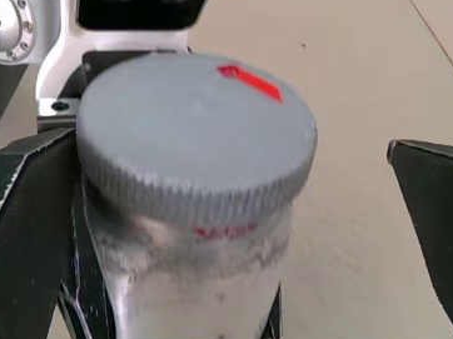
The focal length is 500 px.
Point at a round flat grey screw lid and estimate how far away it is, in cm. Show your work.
Position in the image: (198, 133)
Edges: (77, 135), (316, 145)
Apparent size = sqrt((316 - 77)**2 + (145 - 135)**2) = 239 px
Physical size ~ 4.6 cm
Distance from the camera = focal length * physical size / apparent size = 500 * 4.6 / 239 = 9.6 cm
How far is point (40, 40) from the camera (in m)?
0.248
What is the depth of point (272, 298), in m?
0.115
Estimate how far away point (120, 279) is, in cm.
9.9
